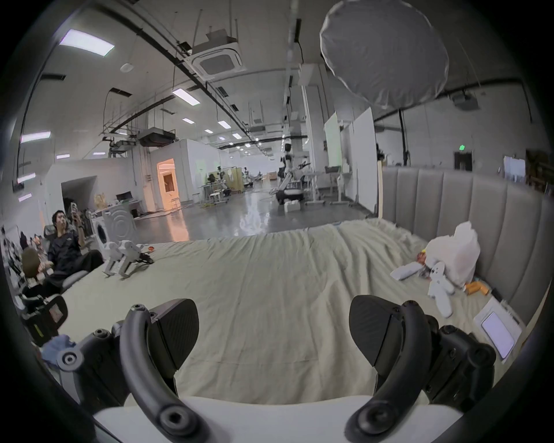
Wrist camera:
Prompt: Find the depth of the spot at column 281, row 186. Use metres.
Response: 4.070

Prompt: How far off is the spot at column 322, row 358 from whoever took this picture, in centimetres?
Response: 25.5

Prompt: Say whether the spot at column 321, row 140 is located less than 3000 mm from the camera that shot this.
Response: No

